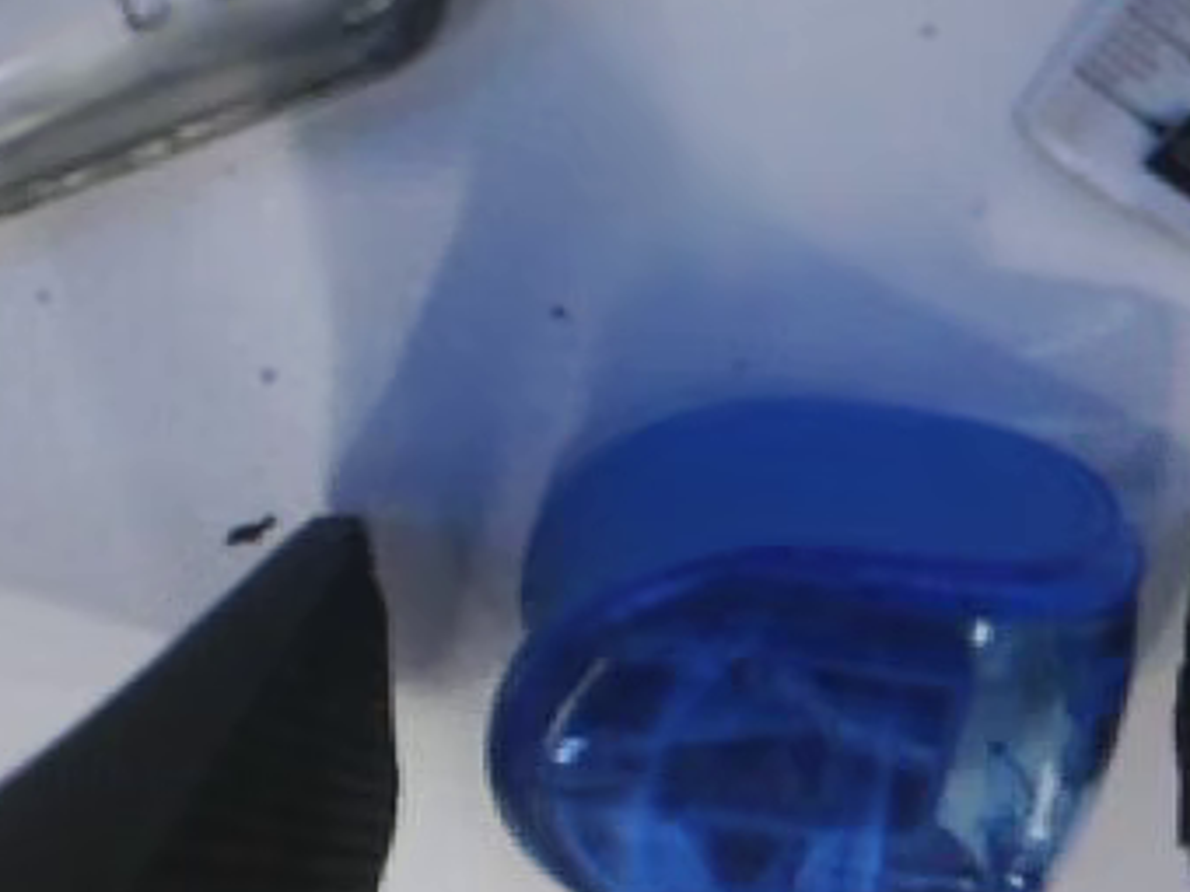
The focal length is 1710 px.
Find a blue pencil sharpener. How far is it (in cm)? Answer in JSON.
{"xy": [806, 725], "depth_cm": 10.6}
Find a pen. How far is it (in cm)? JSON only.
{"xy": [162, 40], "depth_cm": 9.3}
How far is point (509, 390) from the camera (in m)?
0.116
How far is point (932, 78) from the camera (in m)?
0.105
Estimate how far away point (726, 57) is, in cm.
10.4
